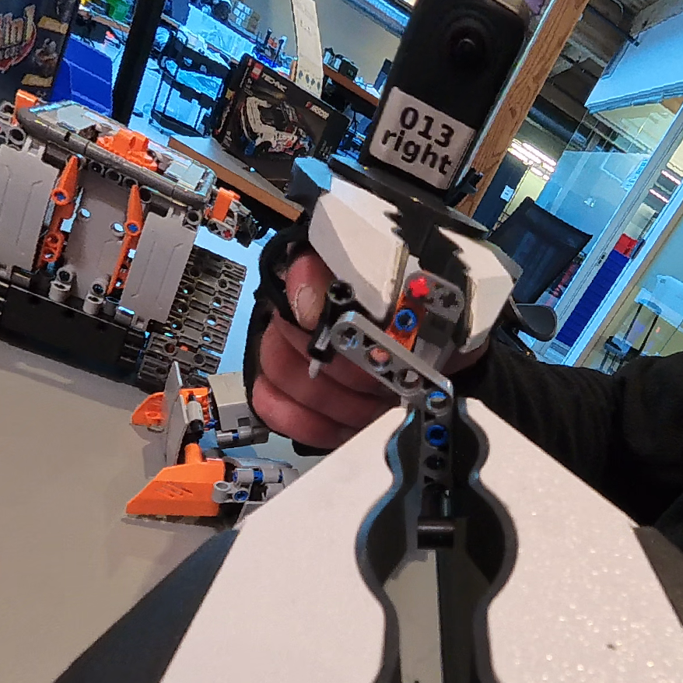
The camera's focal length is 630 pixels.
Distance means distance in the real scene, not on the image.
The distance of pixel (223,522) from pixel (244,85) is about 1998 mm.
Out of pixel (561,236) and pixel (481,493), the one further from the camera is pixel (561,236).
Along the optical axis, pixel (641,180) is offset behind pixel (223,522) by 4675 mm.
